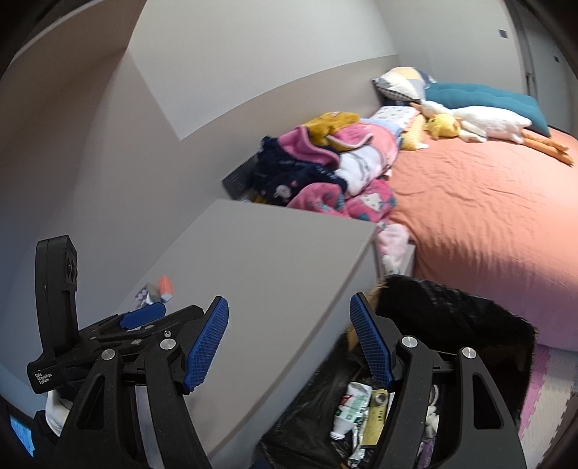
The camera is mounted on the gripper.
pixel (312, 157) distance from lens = 0.553 metres.
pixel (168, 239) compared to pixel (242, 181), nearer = Pixel (168, 239).
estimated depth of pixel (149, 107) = 0.416 metres.
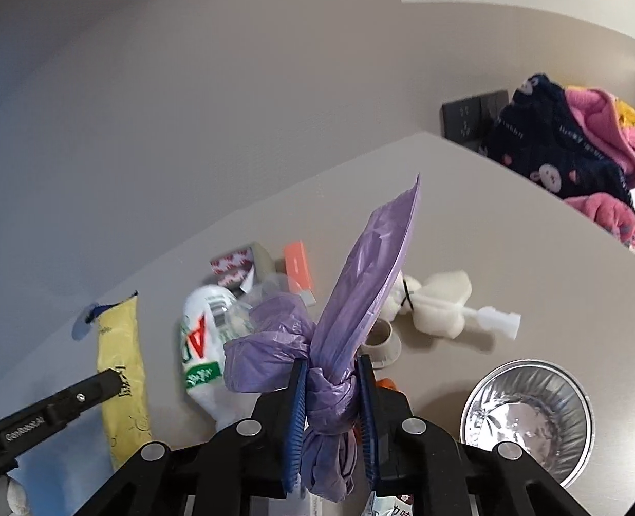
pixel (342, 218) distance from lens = 0.344 metres.
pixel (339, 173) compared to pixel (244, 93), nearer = Pixel (244, 93).
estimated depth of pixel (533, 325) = 0.191 metres.
